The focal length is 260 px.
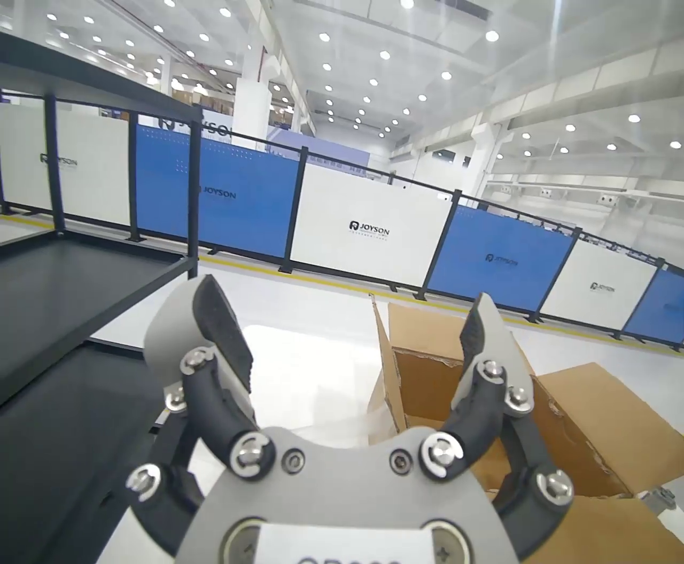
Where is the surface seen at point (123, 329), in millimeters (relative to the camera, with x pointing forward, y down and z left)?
(1331, 258, 1231)

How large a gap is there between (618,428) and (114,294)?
85.0cm

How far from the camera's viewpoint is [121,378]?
0.660 meters

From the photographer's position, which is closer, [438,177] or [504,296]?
[504,296]

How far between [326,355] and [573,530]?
0.516 meters

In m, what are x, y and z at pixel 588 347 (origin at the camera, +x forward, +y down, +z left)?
(2.627, 0.715, -2.596)

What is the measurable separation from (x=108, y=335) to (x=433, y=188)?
2.626 metres

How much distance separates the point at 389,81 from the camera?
537.4cm

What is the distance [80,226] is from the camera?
88.99 inches

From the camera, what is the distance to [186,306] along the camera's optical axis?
0.087 m

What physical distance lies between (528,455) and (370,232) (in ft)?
8.347

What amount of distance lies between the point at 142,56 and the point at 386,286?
5.692m

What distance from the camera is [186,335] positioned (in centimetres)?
8.3

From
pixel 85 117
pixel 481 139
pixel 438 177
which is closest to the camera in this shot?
pixel 85 117

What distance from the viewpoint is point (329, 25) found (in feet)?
13.364

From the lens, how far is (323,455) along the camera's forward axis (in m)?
0.060

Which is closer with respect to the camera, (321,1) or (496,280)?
(496,280)

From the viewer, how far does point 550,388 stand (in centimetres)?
45.1

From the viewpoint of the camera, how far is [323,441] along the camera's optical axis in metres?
0.436

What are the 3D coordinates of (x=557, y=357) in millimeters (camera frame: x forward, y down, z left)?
(2270, 695, -1918)

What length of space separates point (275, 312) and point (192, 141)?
1.468 metres

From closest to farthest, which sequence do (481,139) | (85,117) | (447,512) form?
(447,512), (85,117), (481,139)

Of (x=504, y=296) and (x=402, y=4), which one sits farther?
(x=402, y=4)
